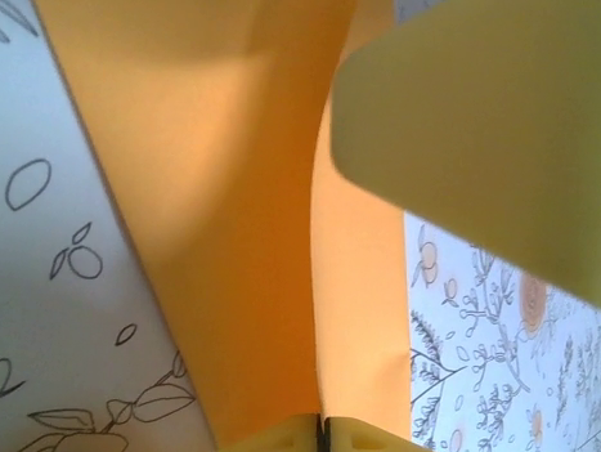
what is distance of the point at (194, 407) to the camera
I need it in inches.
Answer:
~3.6 inches
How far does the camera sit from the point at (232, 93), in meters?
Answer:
~0.096 meters
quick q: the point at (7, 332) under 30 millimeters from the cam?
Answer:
nope
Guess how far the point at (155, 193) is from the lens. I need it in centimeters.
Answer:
~8.6 centimeters
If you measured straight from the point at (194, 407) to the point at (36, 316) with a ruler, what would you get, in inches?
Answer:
~1.3 inches
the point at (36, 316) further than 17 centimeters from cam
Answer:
nope
